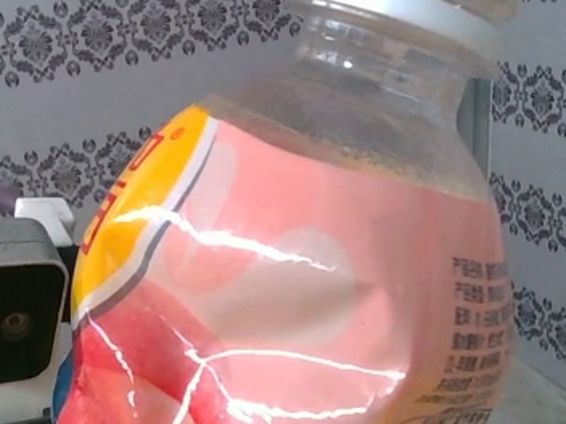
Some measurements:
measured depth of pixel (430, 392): 77 mm
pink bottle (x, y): (288, 379)
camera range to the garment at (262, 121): garment not visible
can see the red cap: no
